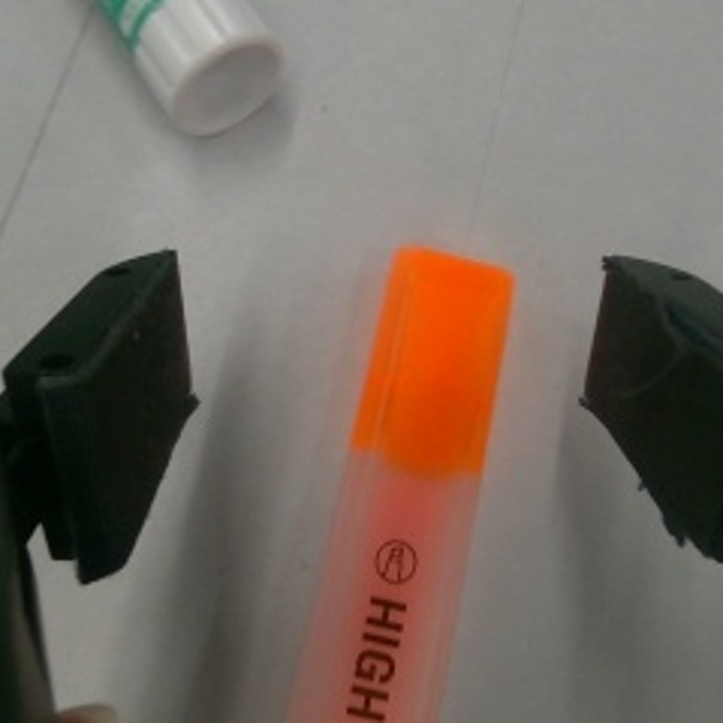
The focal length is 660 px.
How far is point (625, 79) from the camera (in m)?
0.148
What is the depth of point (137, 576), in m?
0.119
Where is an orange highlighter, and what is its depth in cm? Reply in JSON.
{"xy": [381, 640], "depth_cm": 10.7}
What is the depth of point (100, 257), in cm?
13.1
